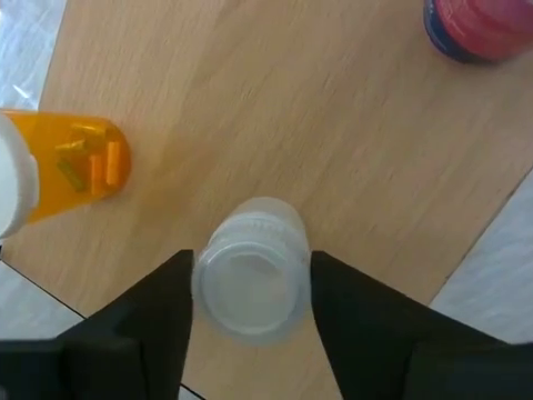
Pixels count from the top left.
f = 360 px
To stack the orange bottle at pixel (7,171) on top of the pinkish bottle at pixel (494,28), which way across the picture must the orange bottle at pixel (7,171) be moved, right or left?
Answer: right
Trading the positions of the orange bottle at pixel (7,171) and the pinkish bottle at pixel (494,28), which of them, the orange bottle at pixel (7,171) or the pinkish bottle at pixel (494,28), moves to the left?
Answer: the pinkish bottle
